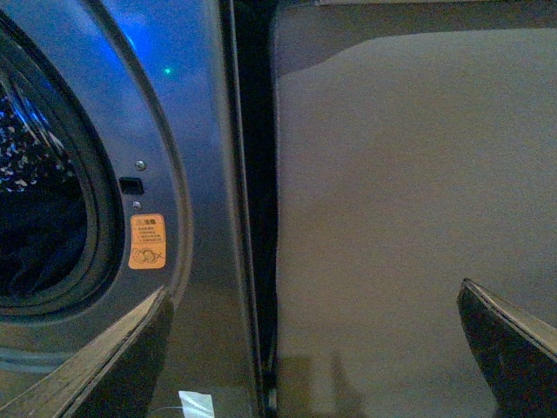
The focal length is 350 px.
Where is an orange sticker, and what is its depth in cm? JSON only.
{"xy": [146, 241], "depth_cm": 28.5}
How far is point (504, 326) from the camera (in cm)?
8.0
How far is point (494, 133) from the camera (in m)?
0.230
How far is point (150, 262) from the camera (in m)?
0.296
